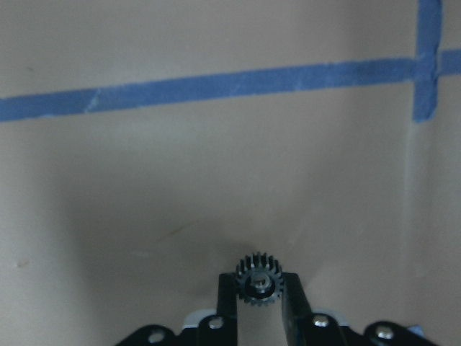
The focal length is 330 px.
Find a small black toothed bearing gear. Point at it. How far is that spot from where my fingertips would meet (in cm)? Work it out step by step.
Where the fingertips would meet: pixel (258, 294), depth ~ 16.0 cm
Small black toothed bearing gear: pixel (260, 277), depth ~ 14.5 cm
Forward = object depth - fingertip depth = 14.5 - 16.0 = -1.5 cm
Right of the fingertips ~ 0.0 cm
Down from the fingertips ~ -1.3 cm
Total distance = sqrt(forward**2 + right**2 + down**2) = sqrt((-1.5)**2 + 0.0**2 + (-1.3)**2) = 2.0 cm
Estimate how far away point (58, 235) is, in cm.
16.2
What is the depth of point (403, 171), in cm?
14.9
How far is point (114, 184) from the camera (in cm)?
15.5
